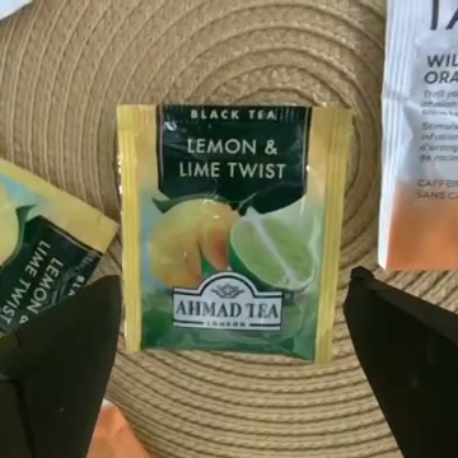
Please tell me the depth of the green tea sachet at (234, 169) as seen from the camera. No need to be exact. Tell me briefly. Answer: Close to 12 cm.
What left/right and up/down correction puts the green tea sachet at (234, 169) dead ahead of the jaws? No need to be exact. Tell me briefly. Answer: Correction is 0 cm to the left and 3 cm up.
